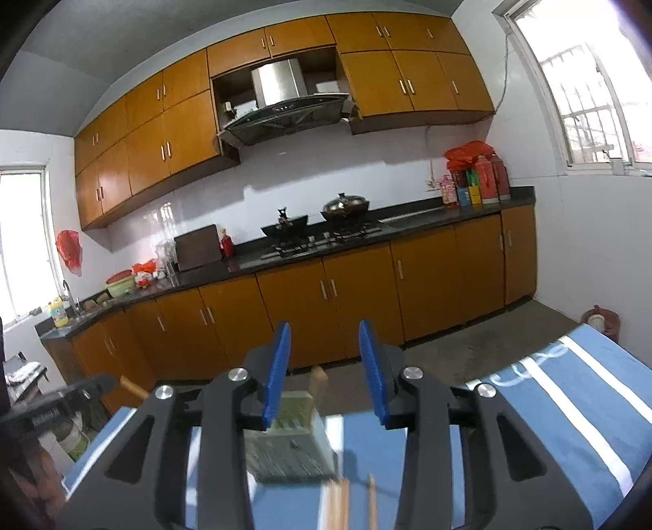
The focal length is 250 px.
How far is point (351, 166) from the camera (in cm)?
176.5
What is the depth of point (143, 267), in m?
1.777
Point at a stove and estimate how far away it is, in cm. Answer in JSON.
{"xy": [302, 245], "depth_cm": 147.8}
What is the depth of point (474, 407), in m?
0.066
